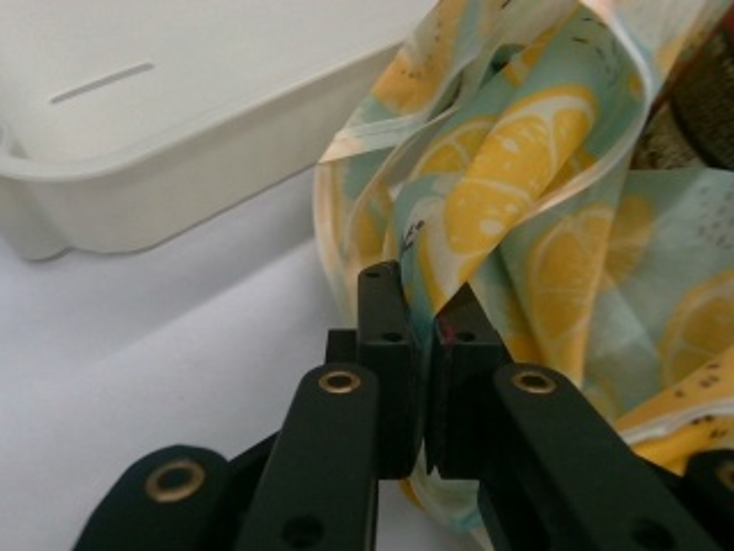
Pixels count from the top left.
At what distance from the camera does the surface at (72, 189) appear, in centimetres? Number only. 10.5
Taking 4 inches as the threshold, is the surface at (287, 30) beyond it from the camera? yes
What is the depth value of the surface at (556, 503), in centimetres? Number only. 5.3
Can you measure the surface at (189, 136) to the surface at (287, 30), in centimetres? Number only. 10.2
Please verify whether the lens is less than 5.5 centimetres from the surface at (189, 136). no
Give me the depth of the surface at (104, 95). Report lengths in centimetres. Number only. 16.1
